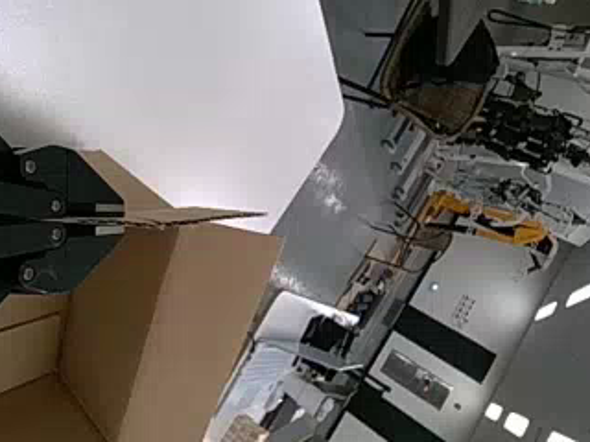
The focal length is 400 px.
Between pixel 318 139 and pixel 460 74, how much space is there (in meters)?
1.371

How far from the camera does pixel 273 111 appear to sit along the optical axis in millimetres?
492

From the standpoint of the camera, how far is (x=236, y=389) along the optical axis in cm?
110.3

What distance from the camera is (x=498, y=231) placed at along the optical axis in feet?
19.077

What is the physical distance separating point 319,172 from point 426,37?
1119mm

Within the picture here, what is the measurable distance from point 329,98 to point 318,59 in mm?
77

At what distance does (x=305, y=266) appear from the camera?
323.5cm

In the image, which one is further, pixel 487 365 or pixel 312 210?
pixel 487 365

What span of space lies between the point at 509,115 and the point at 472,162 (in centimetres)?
218.0

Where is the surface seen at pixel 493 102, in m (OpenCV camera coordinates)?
(1.287, -0.775, 2.613)

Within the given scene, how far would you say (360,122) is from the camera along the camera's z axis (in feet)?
9.292

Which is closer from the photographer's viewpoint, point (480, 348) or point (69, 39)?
point (69, 39)

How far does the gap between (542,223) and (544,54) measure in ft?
10.818

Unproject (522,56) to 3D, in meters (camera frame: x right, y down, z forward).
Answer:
(1.647, -1.198, 2.907)

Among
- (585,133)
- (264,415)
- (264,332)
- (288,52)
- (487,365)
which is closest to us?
(288,52)

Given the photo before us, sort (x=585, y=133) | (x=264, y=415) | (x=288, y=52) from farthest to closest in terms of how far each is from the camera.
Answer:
(x=585, y=133), (x=264, y=415), (x=288, y=52)

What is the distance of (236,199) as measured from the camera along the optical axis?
516 mm

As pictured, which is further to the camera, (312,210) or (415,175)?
(415,175)

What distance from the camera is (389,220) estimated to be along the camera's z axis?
4.673 m

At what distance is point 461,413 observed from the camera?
8.264m

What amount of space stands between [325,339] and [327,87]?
1.151 metres

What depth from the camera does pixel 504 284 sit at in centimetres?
847.3

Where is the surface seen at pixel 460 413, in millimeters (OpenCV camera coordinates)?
(3397, 3984, 8280)
